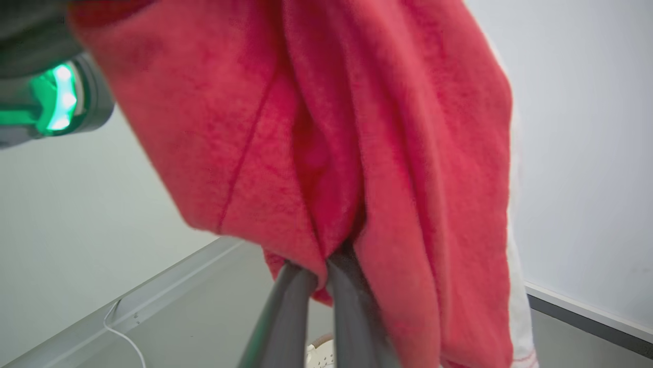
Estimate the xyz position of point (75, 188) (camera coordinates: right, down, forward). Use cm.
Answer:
(-50.8, -3.2, 48.5)

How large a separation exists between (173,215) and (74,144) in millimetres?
252

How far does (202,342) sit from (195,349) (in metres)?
0.021

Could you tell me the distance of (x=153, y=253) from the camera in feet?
2.109

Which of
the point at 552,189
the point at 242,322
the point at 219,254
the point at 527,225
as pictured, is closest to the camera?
the point at 552,189

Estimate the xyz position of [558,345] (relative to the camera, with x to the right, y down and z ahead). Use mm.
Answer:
(492, 298, 494)

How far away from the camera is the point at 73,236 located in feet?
1.649

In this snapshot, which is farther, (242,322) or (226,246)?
(226,246)

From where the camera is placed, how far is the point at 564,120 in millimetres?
424

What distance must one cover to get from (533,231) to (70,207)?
0.992 m

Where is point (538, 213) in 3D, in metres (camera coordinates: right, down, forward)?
(0.458, 0.020, 0.519)

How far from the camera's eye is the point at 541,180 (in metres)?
0.490

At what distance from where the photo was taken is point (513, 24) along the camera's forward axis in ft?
1.354

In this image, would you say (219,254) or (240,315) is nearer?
(240,315)

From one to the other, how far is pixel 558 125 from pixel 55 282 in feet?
3.433

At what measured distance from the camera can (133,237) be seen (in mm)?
595

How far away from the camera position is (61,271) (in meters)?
0.501

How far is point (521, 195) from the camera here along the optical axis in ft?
1.726

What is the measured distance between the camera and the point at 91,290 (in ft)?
1.805

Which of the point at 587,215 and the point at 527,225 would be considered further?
the point at 527,225

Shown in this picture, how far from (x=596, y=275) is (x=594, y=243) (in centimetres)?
7.9

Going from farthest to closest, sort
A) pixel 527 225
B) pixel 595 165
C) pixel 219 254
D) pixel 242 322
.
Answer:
pixel 219 254, pixel 242 322, pixel 527 225, pixel 595 165

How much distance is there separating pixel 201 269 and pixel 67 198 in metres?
0.396
